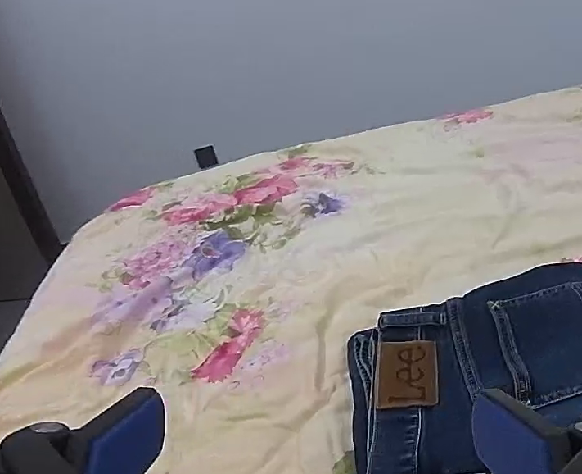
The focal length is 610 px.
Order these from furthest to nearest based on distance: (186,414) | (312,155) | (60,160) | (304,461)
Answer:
1. (60,160)
2. (312,155)
3. (186,414)
4. (304,461)

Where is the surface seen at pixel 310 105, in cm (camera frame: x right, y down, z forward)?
(7.1, -48.7, 222.4)

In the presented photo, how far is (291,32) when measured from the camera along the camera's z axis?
210.6 centimetres

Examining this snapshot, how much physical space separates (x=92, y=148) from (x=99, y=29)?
1.661ft

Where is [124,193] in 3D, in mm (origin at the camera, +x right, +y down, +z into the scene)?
(-704, -186, 2513)

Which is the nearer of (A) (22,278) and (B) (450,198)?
(B) (450,198)

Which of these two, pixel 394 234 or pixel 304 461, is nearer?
pixel 304 461

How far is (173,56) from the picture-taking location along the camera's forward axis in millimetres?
2206

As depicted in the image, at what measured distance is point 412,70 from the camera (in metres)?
2.104

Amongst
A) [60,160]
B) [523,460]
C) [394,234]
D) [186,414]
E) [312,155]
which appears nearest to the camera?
[523,460]

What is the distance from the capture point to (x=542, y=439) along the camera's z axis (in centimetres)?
9.8

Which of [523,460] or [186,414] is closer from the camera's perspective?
[523,460]

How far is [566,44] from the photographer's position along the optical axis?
1960 millimetres

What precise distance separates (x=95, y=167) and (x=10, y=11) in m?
0.764

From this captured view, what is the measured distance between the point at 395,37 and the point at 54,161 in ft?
4.902

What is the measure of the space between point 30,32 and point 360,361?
7.251 feet

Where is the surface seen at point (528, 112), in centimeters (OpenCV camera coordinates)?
(41.9, -22.2, 101.0)

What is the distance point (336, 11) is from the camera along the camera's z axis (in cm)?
204.9

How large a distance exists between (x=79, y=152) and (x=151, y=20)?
0.654m

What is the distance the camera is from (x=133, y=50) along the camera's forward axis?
2211 mm

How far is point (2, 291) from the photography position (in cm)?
258.1

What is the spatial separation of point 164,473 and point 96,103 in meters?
2.081

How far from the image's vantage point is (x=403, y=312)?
0.559 metres
